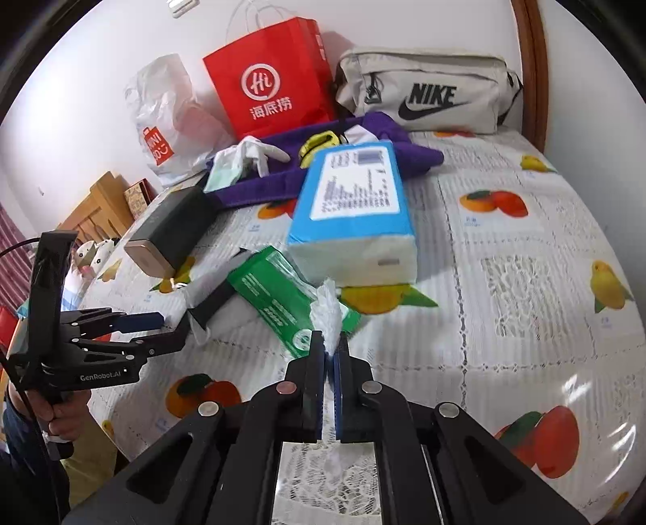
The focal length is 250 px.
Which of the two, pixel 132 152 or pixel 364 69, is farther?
pixel 132 152

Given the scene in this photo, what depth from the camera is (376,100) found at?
366mm

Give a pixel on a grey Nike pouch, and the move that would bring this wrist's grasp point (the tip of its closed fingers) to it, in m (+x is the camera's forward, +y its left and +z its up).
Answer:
(427, 93), offset (0.196, -0.173, 0.354)

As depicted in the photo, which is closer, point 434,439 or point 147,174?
point 434,439

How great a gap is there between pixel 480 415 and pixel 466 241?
149 mm

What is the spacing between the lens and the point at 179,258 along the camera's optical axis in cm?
27.9

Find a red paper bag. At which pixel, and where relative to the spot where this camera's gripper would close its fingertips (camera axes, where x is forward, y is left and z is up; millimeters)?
(274, 76), offset (234, 106, 422)

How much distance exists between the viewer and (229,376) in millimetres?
172

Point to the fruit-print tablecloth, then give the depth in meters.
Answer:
(504, 250), 0.182 meters

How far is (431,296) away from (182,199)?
1.027ft

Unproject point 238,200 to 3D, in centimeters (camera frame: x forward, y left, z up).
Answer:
(31.8, 12.4, 10.2)

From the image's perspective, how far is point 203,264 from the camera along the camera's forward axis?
27.4cm

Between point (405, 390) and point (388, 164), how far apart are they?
0.183 m

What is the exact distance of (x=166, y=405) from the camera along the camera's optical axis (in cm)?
16.2

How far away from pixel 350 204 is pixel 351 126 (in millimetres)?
324

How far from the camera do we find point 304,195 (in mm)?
202

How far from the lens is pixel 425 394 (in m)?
0.132

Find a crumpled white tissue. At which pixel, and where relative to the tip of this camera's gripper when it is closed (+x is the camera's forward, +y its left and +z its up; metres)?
(328, 309), offset (0.004, 0.001, 0.018)

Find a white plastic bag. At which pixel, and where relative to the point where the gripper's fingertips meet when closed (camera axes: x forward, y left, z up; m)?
[165,117], offset (0.240, 0.352, 0.375)

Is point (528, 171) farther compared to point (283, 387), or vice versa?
point (528, 171)

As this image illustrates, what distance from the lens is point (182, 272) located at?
0.276 meters

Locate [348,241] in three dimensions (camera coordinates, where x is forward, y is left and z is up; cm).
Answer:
(16.1, -1.3, 2.2)
